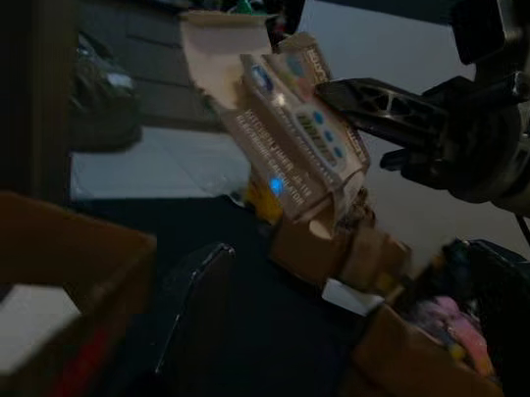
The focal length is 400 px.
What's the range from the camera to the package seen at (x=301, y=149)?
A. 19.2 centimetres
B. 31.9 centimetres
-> A.
